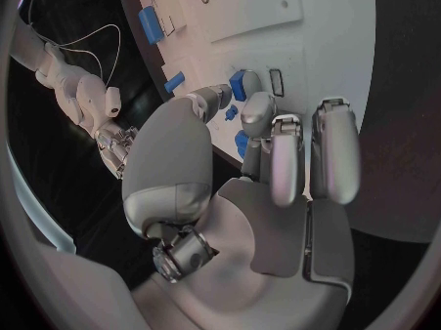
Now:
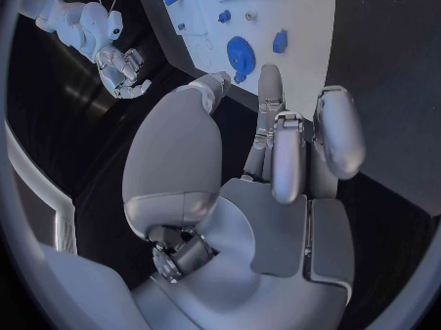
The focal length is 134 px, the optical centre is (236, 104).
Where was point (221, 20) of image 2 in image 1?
[228, 118]
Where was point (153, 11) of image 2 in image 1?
[154, 74]
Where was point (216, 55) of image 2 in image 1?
[223, 137]
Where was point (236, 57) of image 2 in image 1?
[245, 153]
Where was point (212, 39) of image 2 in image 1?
[218, 124]
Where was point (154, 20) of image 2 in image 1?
[156, 81]
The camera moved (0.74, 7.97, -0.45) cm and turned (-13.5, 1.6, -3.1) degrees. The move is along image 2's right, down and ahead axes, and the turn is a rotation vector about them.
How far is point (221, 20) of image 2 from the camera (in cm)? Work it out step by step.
Match in image 1: (228, 118)
Lens distortion: too large to triangulate
Estimated depth ≈ 20.2 cm
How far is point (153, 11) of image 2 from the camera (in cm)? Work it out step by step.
Match in image 1: (154, 74)
Lens distortion: too large to triangulate
Estimated depth ≈ 41.7 cm
